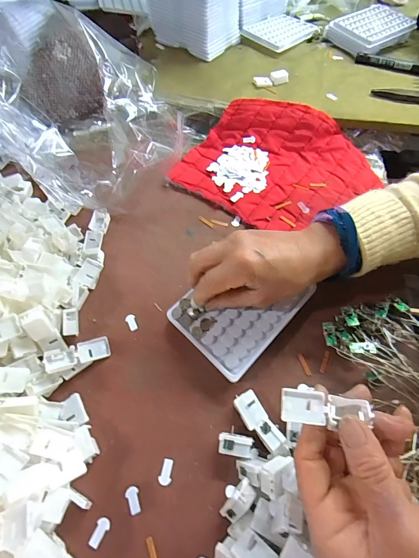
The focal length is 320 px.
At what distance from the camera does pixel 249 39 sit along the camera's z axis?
0.528 metres

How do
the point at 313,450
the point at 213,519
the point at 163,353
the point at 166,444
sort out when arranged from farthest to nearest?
the point at 163,353 > the point at 166,444 > the point at 213,519 > the point at 313,450

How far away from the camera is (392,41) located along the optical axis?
1.631ft

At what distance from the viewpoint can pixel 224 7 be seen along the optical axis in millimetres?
476

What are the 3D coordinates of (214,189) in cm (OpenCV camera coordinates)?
(0.8, -12.2, 41.7)

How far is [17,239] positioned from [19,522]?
0.249 metres

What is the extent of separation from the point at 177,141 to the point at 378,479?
1.196 feet

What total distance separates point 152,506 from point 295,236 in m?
0.252

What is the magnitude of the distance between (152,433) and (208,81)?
1.542 ft

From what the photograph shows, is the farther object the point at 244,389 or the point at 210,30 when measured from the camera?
the point at 210,30

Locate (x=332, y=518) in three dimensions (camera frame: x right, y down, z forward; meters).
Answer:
(0.069, 0.131, 0.192)

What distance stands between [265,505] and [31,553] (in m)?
0.153

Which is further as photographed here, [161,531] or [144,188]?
[144,188]

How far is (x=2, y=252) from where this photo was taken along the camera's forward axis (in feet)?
1.168

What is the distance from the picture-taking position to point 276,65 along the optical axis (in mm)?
492

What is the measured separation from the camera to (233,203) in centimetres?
40.6

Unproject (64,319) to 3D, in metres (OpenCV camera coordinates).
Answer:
(-0.140, 0.037, 0.330)

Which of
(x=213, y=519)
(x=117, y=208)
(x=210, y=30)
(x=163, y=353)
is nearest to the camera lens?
(x=213, y=519)

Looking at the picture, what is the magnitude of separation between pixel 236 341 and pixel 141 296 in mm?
116

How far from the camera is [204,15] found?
1.507 feet

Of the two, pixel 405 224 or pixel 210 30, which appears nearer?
pixel 405 224

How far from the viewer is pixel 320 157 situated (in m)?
0.434

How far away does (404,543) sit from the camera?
0.164 m
